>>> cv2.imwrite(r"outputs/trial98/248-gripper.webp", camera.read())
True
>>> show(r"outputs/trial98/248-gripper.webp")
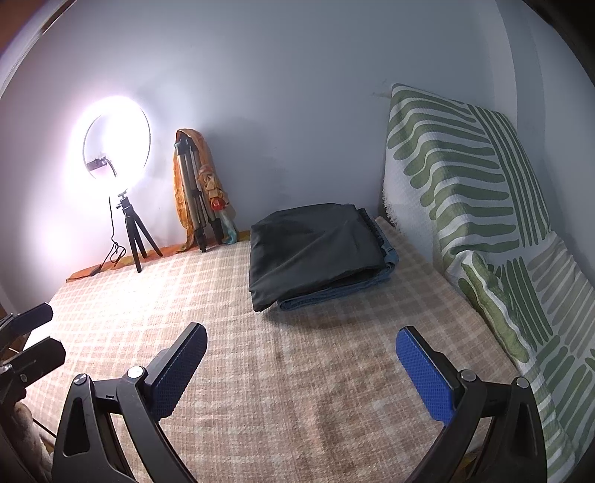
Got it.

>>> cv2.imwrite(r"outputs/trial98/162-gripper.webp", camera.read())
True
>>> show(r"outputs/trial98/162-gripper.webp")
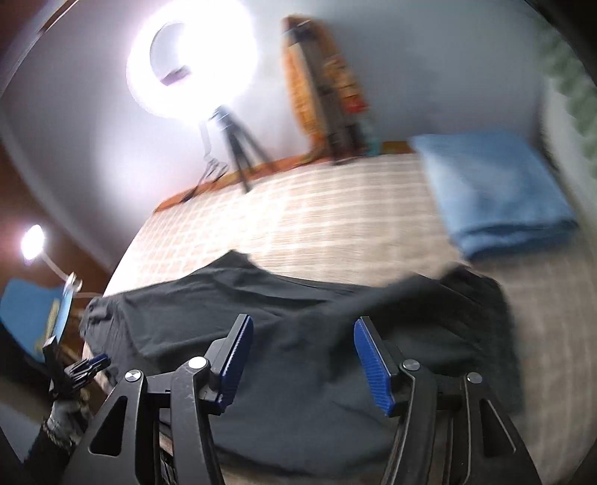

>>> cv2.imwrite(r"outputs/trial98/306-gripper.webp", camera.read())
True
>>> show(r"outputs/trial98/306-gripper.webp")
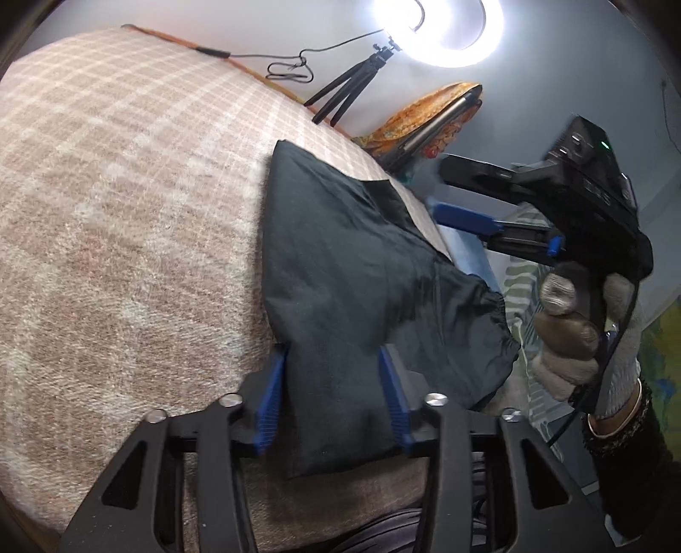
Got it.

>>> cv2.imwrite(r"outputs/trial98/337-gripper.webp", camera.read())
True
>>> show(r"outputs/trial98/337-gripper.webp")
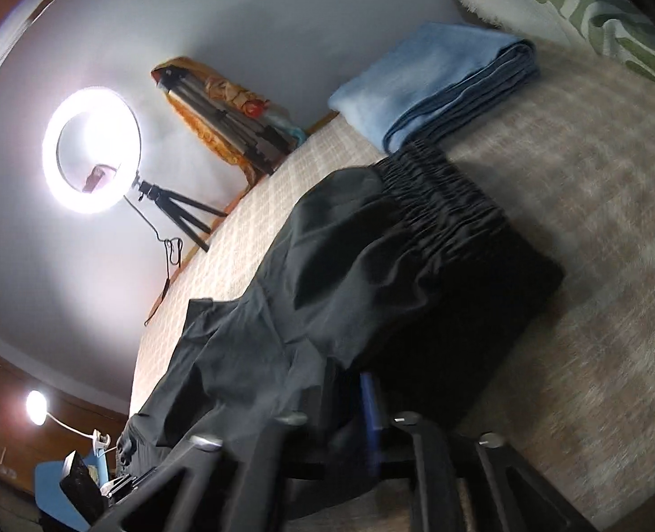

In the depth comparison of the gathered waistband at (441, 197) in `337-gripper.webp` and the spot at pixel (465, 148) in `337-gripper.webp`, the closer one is the gathered waistband at (441, 197) in `337-gripper.webp`.
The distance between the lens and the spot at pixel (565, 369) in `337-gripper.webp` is 9.4 centimeters.
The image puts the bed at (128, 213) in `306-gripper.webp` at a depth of 11.1 centimeters.
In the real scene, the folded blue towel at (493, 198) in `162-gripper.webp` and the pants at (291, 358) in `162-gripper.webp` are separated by 35.0 centimeters, point to point.
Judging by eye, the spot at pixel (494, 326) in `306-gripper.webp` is 34.6 centimeters from the camera.
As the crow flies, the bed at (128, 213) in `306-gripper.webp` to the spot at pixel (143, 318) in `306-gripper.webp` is 6.5 centimeters.
